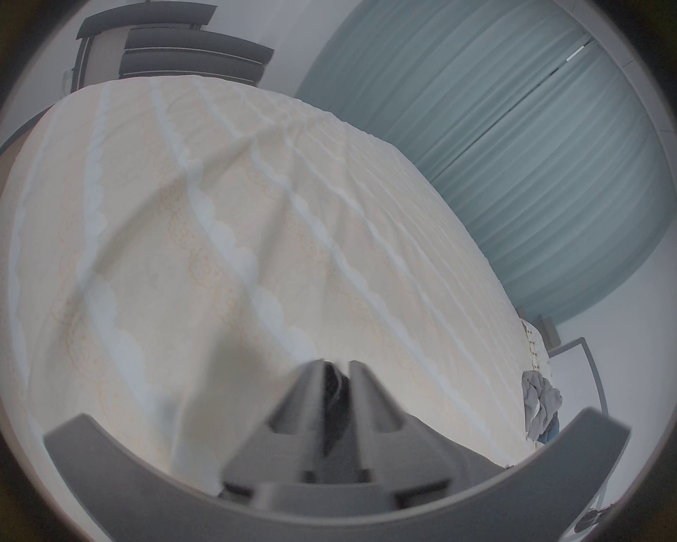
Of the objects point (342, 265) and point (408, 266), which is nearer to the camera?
point (342, 265)

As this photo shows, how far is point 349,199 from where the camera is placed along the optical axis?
21.3 centimetres

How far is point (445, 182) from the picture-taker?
1.15m

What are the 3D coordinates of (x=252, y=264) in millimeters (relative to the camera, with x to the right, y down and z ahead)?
(-50, -4, 103)

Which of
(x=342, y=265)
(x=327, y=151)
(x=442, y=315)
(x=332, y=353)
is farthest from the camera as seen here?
(x=327, y=151)

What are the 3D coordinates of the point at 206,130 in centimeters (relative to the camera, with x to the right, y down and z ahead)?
(-13.3, -14.4, 13.3)

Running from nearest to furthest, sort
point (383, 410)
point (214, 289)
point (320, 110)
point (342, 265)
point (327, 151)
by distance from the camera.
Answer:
point (383, 410), point (214, 289), point (342, 265), point (327, 151), point (320, 110)

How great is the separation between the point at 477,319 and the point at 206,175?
17.46 inches

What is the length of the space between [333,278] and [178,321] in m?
0.10

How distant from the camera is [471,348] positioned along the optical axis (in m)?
0.22

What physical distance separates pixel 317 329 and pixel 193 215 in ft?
0.34

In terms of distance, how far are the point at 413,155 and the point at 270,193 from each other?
1463mm

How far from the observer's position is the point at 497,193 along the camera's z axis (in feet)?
3.16

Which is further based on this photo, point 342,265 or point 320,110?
point 320,110

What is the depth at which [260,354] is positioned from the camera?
8.3 centimetres

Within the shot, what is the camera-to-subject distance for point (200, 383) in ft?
0.20

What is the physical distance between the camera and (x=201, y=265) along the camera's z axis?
0.08m

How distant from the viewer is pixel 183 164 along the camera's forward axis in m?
0.10

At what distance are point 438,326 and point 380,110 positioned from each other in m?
1.65

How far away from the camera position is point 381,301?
15.5 cm

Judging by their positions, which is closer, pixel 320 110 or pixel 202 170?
pixel 202 170

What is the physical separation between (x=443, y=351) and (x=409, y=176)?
642mm

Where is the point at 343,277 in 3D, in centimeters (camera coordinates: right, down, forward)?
(0.5, 0.5, 14.2)
